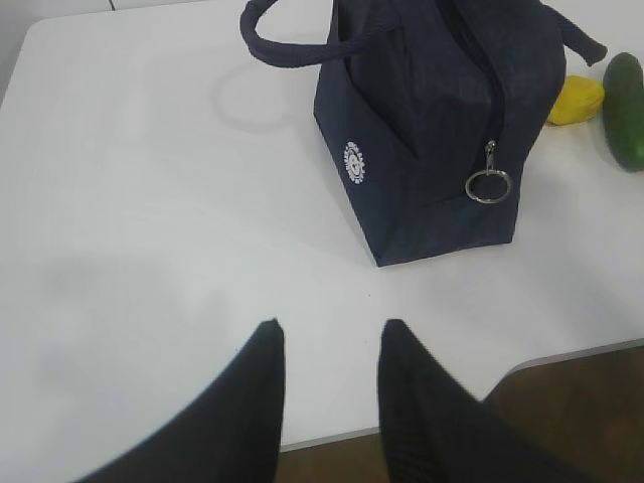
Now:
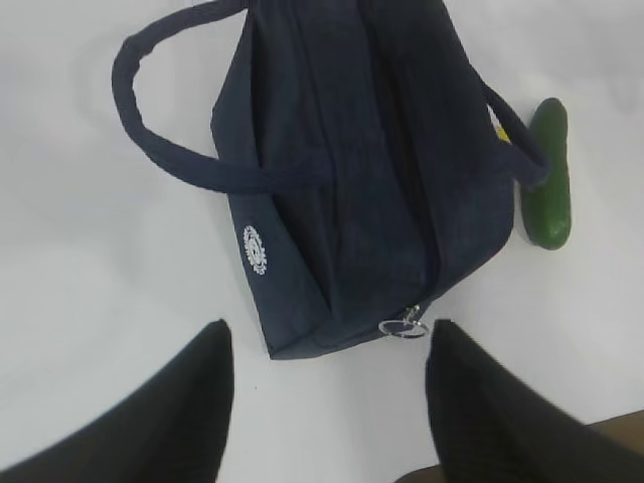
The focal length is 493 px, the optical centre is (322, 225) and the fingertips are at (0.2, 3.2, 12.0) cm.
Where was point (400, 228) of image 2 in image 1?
[463, 63]
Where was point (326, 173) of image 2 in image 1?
[394, 20]
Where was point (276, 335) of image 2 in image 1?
[378, 238]
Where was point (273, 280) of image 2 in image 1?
[370, 179]
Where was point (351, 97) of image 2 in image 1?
out of view
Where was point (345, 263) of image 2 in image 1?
[418, 88]
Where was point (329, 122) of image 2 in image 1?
out of view
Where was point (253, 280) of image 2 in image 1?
[354, 195]
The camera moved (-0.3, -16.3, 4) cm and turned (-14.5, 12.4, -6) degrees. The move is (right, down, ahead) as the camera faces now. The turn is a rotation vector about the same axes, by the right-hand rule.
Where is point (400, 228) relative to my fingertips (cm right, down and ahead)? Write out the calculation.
In image 1: (463, 63)
Lens distortion: small
Without the rotation = (463, 63) rotated by (14.5, -12.4, 6) degrees = (386, -68)
Shift in y = -68 - 228 = -296 px
Pixels from centre = -68 - 225 = -293 px
Depth = (focal length · move down - pixels from centre · move ahead) / shift = (493 · (-16.3) - (-293) · 4) / (-296) = (-8035.9 - (-1172)) / (-296) = -6863.9 / (-296) = 23.2 cm
Right of the camera = (x - centre x) · depth / focal length = (400 - 322) · 23.2 / 493 = 3.7 cm
Down from the camera = (y - centre y) · depth / focal length = (228 - 225) · 23.2 / 493 = 0.1 cm
From the fingertips = (right, down, depth) - fingertips = (3.7, 0.1, 23.2) - (0.2, 3.2, 12.0) = (3.5, -3.1, 11.2) cm
Between the fingers? no
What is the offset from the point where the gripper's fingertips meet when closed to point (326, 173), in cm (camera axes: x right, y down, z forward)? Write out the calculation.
In image 1: (394, 20)
Lens distortion: small
Without the rotation = (394, 20) rotated by (14.5, -12.4, 6) degrees = (320, -139)
Shift in y = -139 - 173 = -312 px
Pixels from centre = -139 - 225 = -364 px
Depth = (focal length · move down - pixels from centre · move ahead) / shift = (493 · (-16.3) - (-364) · 4) / (-312) = (-8035.9 - (-1456)) / (-312) = -6579.9 / (-312) = 21.1 cm
Right of the camera = (x - centre x) · depth / focal length = (326 - 322) · 21.1 / 493 = 0.2 cm
Down from the camera = (y - centre y) · depth / focal length = (173 - 225) · 21.1 / 493 = -2.2 cm
From the fingertips = (right, down, depth) - fingertips = (0.2, -2.2, 21.1) - (0.2, 3.2, 12.0) = (0.0, -5.4, 9.1) cm
Between the fingers? no
